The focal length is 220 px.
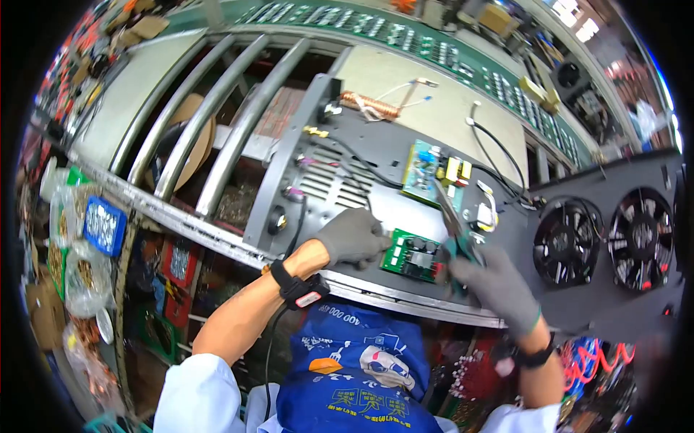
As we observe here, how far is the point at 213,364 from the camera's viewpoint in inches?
8.11

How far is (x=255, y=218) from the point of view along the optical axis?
11.75 inches

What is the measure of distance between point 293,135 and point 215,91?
1.200 ft

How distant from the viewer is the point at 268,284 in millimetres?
268

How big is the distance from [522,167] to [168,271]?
4.070ft

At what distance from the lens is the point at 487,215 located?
0.380 meters

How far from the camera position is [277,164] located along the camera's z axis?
307 mm

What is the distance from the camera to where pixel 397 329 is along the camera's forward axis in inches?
18.16

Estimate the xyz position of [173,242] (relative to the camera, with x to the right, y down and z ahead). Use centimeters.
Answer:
(-67.1, 7.9, 62.6)

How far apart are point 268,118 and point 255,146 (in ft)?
1.000

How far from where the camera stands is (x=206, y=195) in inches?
15.31

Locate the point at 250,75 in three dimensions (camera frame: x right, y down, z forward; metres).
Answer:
(-0.772, -1.089, 1.271)

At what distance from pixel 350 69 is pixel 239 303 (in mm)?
540

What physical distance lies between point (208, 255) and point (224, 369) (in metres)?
0.648

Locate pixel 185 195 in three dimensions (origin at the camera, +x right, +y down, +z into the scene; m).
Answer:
(-1.188, -0.182, 1.237)

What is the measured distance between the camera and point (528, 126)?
550 millimetres

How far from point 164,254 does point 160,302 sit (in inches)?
7.83

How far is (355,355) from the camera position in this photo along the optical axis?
1.310 feet
